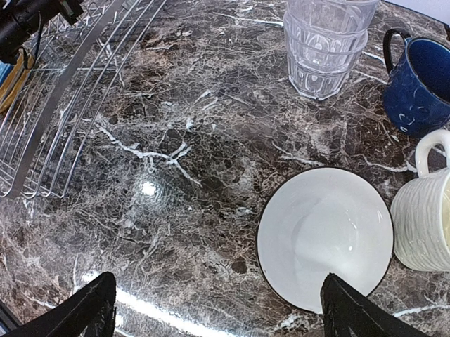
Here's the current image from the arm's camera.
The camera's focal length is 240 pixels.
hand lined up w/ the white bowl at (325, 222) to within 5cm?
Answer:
No
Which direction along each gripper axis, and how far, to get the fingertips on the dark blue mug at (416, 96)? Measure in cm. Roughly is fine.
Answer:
Right 19cm / up 8cm / forward 12cm
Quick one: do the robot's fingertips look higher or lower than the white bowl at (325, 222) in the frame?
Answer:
Lower
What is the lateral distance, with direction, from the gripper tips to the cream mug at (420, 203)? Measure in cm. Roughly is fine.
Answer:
Right 17cm
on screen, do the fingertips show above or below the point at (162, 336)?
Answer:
Above
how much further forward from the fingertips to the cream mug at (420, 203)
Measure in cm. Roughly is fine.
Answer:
6cm
